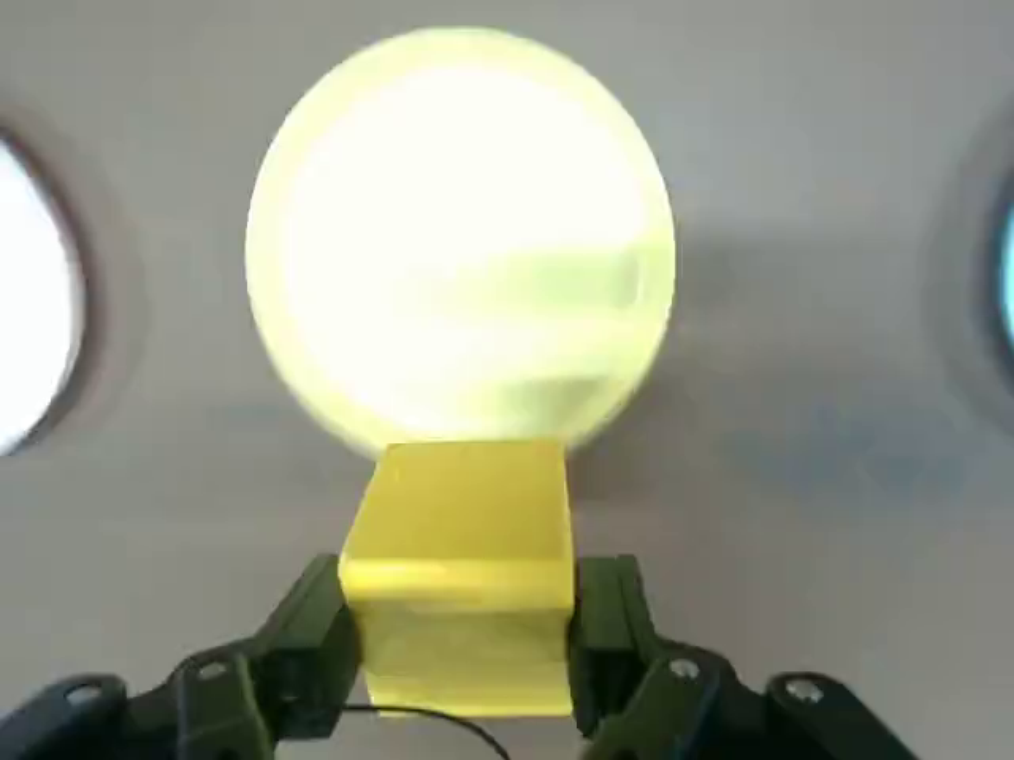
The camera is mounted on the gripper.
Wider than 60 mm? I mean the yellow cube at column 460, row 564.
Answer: No.
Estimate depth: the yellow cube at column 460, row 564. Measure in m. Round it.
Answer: I'd say 0.12 m.
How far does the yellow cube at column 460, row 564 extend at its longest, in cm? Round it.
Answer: I'd put the yellow cube at column 460, row 564 at 6 cm.
